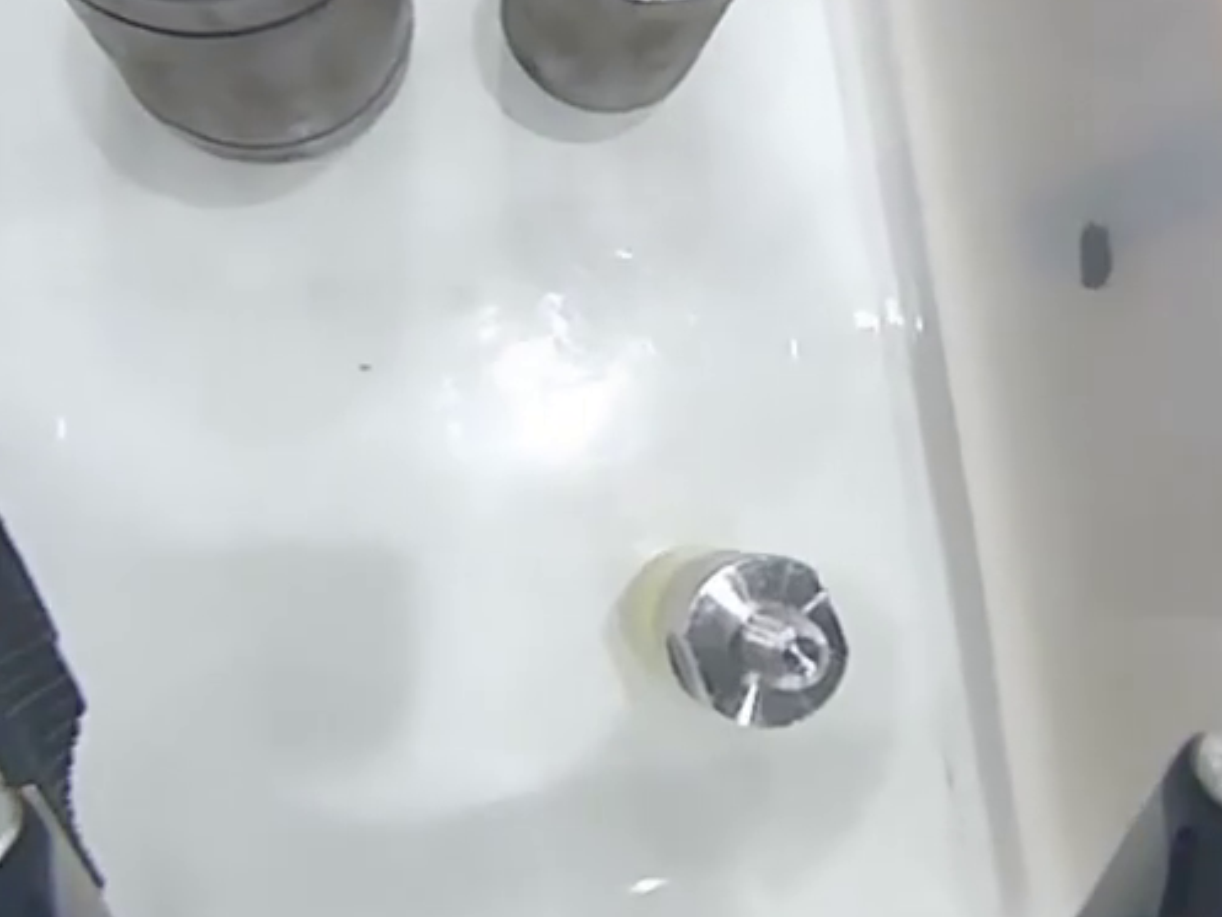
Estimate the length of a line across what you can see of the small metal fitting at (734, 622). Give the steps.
Actual size ≈ 2.4 cm
Opposite edges: (725, 721), (741, 552)
Apparent size = √((741 - 725)² + (721 - 552)²) = 170 px
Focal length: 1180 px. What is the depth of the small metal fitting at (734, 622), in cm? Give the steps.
Distance from the camera = focal length × actual size / apparent size = 1180 × 2.4 / 170 = 16.7 cm
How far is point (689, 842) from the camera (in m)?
0.21
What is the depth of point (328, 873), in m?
0.20
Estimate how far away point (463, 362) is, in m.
0.21
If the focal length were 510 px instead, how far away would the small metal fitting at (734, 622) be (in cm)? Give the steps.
Distance from the camera = focal length × actual size / apparent size = 510 × 2.4 / 170 = 7.2 cm
